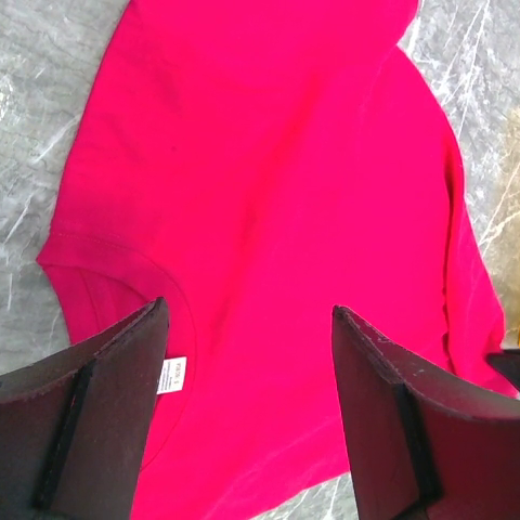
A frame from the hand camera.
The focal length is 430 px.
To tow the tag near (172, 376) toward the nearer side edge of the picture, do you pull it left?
yes
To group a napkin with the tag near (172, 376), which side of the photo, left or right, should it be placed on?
left
